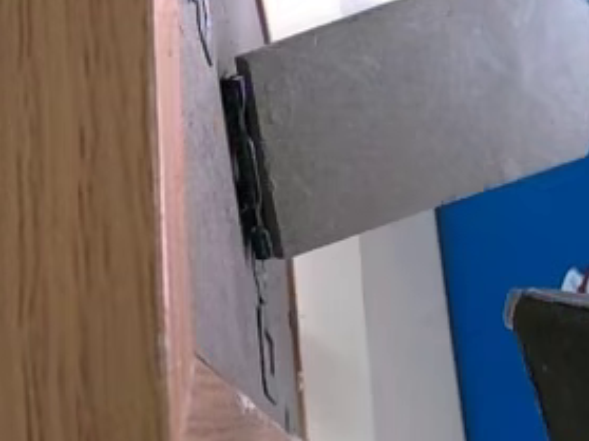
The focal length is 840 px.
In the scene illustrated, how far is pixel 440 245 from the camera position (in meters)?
0.355

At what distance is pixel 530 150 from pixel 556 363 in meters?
0.054

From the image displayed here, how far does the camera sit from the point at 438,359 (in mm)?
318

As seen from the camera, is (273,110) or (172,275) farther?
(273,110)

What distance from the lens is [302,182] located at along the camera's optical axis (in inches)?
4.59

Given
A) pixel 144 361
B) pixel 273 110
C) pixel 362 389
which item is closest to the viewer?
pixel 144 361

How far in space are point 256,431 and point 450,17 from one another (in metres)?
0.075

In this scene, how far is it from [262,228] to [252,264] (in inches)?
0.44

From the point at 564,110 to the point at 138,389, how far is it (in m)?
0.113

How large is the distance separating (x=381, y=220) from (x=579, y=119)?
0.044 m

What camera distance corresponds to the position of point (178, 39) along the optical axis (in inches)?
2.60

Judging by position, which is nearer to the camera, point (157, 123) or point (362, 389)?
point (157, 123)

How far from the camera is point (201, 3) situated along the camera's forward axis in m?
0.086

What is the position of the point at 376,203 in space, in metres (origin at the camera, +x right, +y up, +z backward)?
(0.012, 0.002, -0.126)

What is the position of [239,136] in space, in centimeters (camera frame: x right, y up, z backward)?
(-0.7, 1.1, -11.2)

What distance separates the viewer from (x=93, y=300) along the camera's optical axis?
5.2cm

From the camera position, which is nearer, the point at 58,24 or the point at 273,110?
the point at 58,24

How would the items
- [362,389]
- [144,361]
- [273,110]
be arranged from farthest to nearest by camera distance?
1. [362,389]
2. [273,110]
3. [144,361]

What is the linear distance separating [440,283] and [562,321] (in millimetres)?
253

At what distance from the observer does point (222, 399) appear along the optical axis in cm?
6.3

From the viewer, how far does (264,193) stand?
0.113 meters

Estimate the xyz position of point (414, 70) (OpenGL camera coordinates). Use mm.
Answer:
(17, 21, -125)

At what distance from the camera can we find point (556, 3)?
0.467ft
